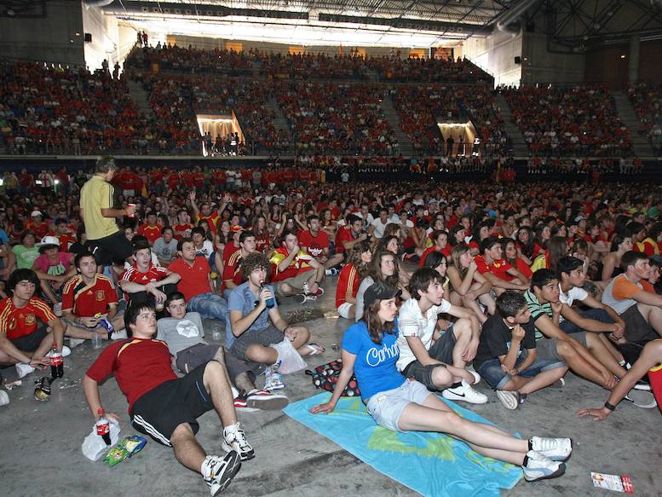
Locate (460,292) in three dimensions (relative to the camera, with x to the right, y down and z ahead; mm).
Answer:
(1653, 565, 5980)

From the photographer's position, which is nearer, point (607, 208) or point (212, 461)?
point (212, 461)

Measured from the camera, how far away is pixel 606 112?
3438 cm

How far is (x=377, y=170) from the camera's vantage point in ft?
86.7

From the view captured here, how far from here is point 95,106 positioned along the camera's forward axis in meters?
27.1

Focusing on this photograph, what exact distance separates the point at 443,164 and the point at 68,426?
1010 inches

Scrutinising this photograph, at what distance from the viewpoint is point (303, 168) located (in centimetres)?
2581

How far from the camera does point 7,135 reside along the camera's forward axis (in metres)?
22.0

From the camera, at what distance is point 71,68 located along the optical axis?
1170 inches

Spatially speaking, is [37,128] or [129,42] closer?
[37,128]

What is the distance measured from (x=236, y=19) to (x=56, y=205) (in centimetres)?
3141

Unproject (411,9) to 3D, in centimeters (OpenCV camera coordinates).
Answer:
(659, -1937, 3819)

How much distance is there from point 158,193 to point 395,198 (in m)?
10.7

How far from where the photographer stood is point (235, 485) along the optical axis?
3.52m

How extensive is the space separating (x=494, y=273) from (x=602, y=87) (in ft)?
124

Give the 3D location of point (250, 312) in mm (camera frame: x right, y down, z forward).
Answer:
(-838, 671, 4975)

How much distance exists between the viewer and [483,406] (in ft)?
15.2

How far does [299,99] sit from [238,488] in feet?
110

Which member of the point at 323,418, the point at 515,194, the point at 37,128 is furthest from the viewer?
the point at 37,128

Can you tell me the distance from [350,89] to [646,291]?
3380 cm

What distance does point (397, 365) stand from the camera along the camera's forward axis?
15.3ft

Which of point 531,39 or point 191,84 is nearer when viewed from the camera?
point 191,84

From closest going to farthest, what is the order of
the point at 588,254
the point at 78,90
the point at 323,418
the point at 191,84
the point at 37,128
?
the point at 323,418, the point at 588,254, the point at 37,128, the point at 78,90, the point at 191,84
